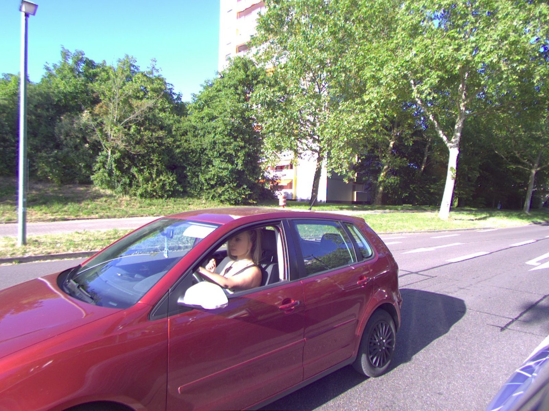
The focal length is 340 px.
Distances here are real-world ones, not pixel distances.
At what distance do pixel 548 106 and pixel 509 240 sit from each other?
15.4 metres

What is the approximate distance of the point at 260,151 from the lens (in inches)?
989

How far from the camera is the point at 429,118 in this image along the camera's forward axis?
2838 centimetres

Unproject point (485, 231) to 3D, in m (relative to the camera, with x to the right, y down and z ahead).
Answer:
(10.89, 1.30, 18.44)

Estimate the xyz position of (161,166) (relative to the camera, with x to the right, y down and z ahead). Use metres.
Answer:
(-7.06, -2.32, 20.68)

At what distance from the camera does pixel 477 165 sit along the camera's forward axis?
143 ft

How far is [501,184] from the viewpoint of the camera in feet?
167

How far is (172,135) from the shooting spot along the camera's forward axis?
21822 mm

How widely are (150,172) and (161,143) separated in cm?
233

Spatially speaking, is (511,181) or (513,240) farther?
(511,181)

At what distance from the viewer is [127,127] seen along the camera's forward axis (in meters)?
19.9

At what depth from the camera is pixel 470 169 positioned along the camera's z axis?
141ft

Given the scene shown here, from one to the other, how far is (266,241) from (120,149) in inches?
684

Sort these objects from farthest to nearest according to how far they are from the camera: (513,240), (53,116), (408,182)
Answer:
(408,182) > (53,116) > (513,240)

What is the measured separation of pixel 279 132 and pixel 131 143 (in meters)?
8.96

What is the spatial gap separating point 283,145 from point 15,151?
15.0 m

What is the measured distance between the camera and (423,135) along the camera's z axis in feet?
141

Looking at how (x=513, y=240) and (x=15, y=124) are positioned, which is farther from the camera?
(x=15, y=124)

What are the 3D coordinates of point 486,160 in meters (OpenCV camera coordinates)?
(27.09, -5.64, 45.43)

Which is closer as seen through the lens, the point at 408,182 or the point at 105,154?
the point at 105,154

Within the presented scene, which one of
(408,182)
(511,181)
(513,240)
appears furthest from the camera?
(511,181)

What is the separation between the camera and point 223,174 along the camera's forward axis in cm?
2156

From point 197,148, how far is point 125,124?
4630 millimetres
